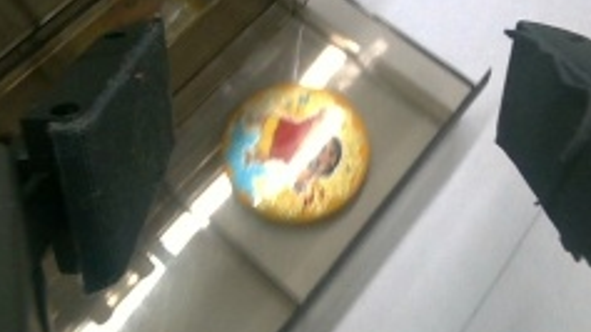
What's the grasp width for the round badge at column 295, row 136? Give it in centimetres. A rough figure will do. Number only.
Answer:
4
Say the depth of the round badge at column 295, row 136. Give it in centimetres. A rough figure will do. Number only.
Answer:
16
